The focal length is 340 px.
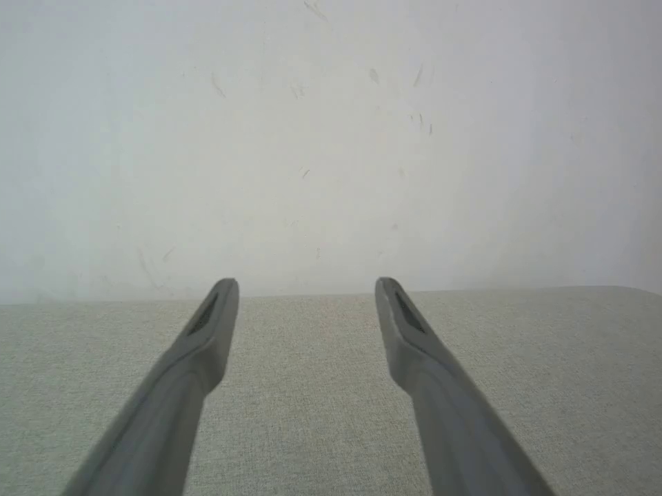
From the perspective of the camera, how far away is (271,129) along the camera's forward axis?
1.474 ft

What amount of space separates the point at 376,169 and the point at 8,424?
1.560 ft

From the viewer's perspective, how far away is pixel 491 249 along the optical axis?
0.629 m

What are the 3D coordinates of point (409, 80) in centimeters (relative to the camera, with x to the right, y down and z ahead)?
(10.7, -22.9, 45.9)

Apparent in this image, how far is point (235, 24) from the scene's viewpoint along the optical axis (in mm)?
385

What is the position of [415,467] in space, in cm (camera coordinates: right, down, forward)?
(5.2, 13.6, 21.3)

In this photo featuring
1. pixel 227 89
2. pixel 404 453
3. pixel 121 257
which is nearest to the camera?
pixel 404 453

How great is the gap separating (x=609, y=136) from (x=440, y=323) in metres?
0.495

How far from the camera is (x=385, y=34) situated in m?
0.426

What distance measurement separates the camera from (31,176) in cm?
41.4

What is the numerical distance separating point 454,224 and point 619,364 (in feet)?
1.033

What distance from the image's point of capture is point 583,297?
1.457ft

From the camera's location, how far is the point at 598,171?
60.1cm

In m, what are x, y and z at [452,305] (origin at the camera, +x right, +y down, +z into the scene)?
(0.140, 0.067, 0.401)

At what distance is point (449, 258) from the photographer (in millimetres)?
617

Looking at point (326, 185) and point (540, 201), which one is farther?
point (540, 201)

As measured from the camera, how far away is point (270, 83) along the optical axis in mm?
422

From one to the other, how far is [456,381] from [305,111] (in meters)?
0.439

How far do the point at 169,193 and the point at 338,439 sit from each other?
38.6cm

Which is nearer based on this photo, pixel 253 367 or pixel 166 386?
pixel 166 386

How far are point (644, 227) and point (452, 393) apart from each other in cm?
87.8

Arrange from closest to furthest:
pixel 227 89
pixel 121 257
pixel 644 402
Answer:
pixel 644 402
pixel 227 89
pixel 121 257

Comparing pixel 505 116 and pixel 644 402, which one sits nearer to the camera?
pixel 644 402
